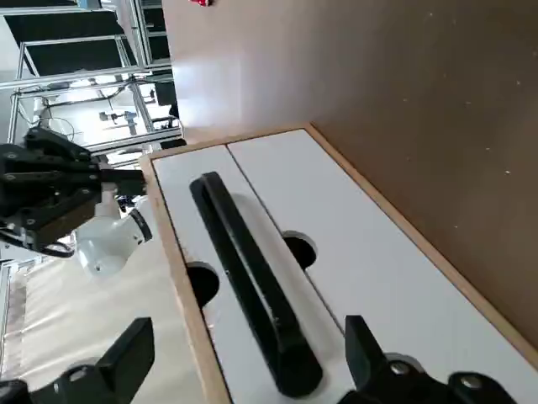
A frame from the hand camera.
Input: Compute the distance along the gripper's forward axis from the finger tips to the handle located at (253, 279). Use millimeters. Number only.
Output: 53
